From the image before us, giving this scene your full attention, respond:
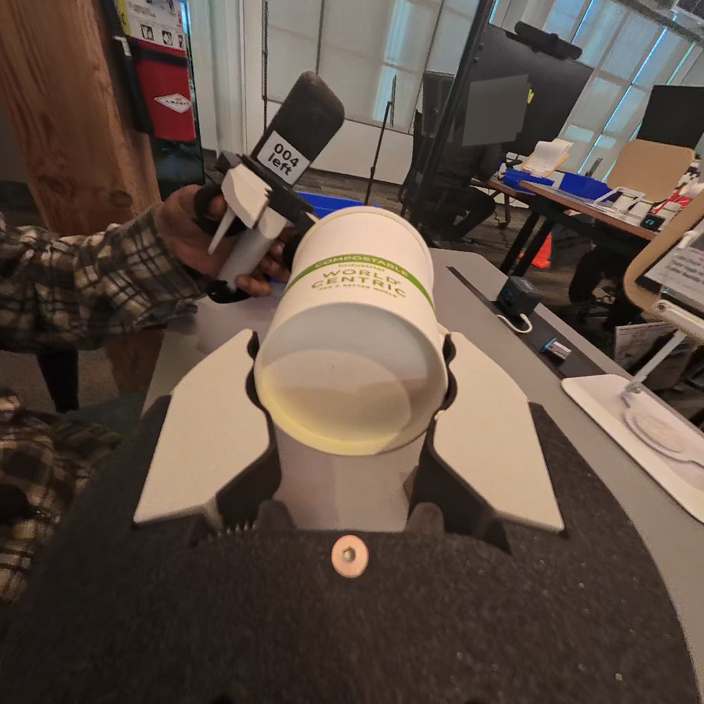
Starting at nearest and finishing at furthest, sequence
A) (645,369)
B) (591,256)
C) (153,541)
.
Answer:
(153,541), (645,369), (591,256)

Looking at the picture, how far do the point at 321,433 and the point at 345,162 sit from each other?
545.0 centimetres

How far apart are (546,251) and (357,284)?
13.114 ft

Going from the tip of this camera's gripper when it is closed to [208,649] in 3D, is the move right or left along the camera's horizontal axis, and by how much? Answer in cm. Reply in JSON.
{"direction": "left", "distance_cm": 1.9}

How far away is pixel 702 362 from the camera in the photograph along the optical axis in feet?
4.677

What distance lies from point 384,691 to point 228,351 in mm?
95

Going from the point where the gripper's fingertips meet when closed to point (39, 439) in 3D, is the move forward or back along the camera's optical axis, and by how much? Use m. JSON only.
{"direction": "forward", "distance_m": 0.161}

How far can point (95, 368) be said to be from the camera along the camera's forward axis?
45.73 inches

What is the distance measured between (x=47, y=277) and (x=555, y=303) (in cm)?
321.6

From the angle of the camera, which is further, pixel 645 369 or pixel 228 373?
pixel 645 369

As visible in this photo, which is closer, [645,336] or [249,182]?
[249,182]

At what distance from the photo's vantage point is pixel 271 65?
375.4cm

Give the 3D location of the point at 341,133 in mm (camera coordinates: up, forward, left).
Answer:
(3209, 4334, 159)

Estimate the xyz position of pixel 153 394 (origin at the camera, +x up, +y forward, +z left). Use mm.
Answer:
(-45, 309, 208)

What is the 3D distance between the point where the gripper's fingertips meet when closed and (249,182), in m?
0.124

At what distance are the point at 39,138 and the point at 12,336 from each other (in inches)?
16.65

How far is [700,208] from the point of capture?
1.173 feet

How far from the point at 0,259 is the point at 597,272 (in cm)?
290.5

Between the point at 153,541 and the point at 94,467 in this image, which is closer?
the point at 153,541

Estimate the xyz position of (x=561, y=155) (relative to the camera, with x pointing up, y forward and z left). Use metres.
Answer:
(1.594, 2.394, -1.695)

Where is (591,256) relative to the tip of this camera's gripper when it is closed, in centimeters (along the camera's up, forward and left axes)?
(69.0, 202.0, -175.3)

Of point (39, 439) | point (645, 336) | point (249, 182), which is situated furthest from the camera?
point (645, 336)

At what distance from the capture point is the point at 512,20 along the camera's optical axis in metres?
3.903

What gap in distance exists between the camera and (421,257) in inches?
5.46

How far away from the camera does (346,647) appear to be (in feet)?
0.131

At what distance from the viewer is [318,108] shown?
24.5cm

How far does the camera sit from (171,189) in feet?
6.550
